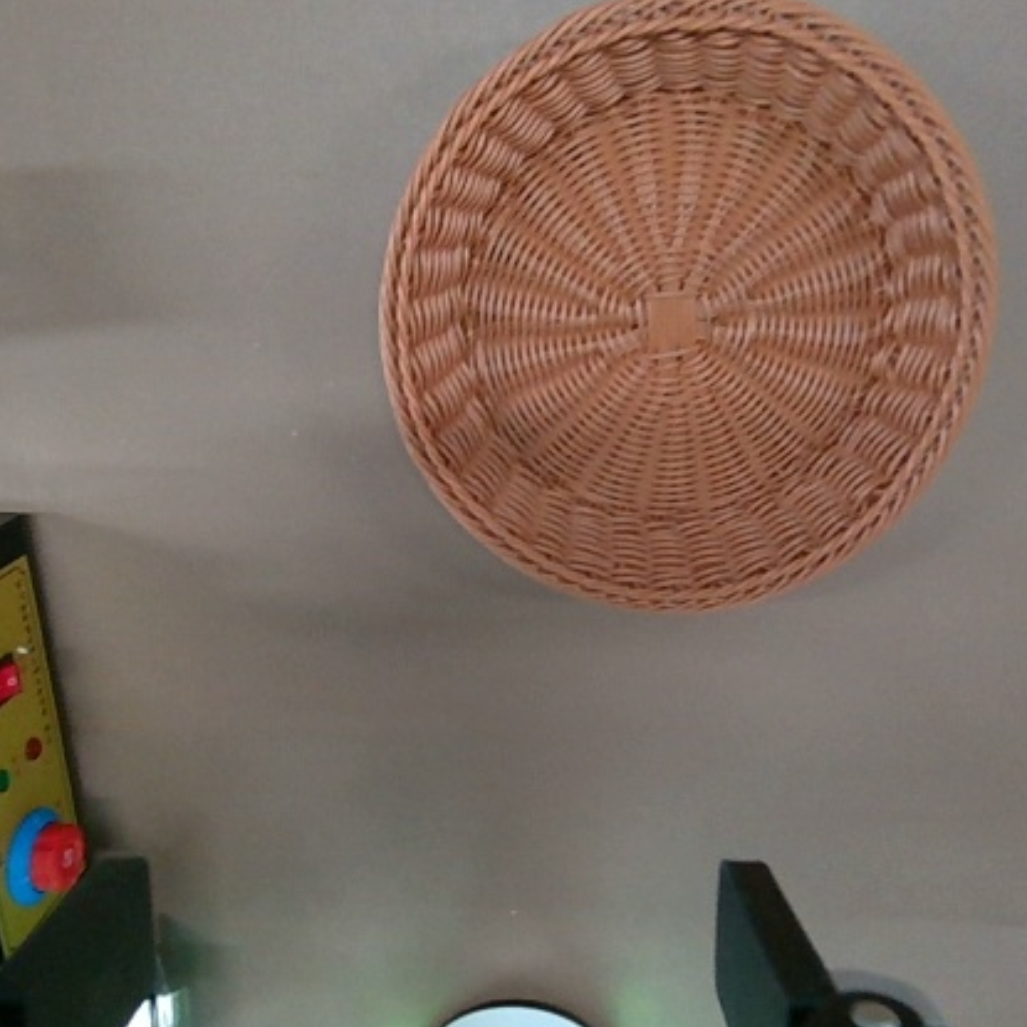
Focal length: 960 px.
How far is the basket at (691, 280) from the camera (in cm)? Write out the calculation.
Physical size ~ 28.7 cm
Edge pixels: (382, 299), (993, 299)
Size in pixels = 993 - 382 = 611 px
Distance = focal length * physical size / size in pixels = 960 * 28.7 / 611 = 45.1 cm
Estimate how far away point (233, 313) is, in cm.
53.0
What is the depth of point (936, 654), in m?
0.57
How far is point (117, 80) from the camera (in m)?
0.49
